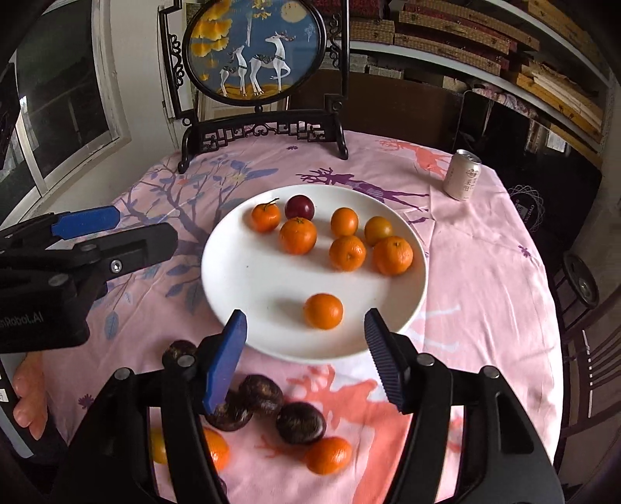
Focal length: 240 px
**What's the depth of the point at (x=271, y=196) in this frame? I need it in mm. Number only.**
335

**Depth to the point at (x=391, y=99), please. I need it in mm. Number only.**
895

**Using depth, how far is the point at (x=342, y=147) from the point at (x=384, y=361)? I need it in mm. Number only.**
486

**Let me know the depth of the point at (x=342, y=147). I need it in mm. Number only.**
484

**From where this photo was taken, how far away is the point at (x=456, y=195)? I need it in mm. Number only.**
388

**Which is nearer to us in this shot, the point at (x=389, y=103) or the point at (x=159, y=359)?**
point at (x=159, y=359)

